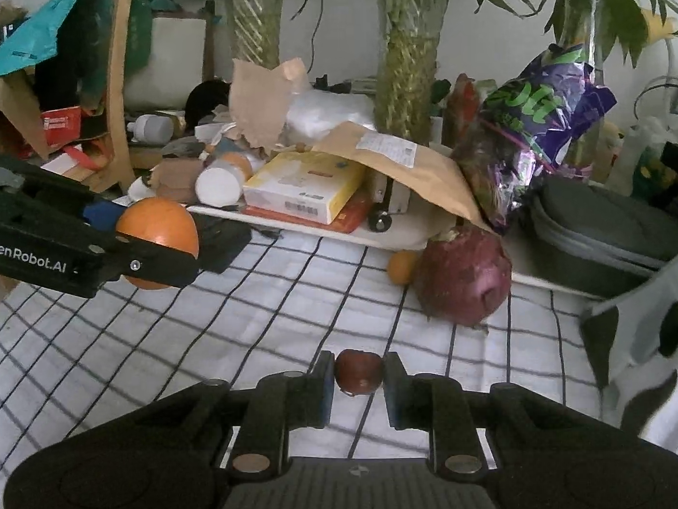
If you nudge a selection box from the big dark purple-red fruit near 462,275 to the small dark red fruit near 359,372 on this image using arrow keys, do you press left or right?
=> left
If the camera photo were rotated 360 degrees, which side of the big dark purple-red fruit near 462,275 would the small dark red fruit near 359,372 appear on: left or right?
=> left
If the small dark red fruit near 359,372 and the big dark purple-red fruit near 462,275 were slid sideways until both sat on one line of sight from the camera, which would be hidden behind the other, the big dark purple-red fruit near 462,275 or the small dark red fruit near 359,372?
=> the big dark purple-red fruit
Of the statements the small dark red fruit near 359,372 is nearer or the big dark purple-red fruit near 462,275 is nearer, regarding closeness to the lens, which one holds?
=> the small dark red fruit is nearer
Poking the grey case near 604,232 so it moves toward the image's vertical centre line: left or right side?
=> right
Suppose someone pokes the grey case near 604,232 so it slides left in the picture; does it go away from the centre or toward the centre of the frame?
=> toward the centre
